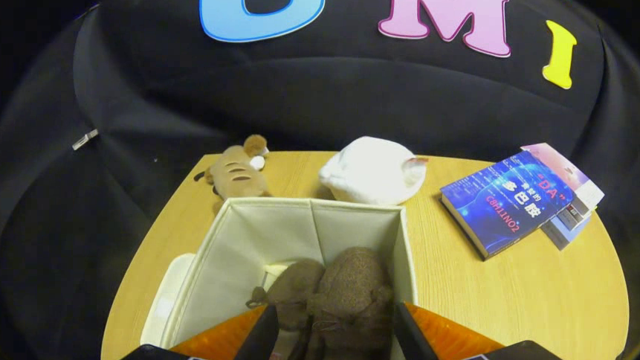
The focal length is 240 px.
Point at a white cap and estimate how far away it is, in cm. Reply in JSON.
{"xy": [372, 170], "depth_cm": 36.5}
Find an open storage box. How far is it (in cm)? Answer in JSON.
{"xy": [245, 233], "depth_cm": 26.9}
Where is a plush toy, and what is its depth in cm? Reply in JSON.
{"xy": [234, 170], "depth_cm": 45.5}
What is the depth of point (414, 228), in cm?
42.1
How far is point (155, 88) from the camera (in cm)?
44.4
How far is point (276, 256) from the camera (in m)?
0.314
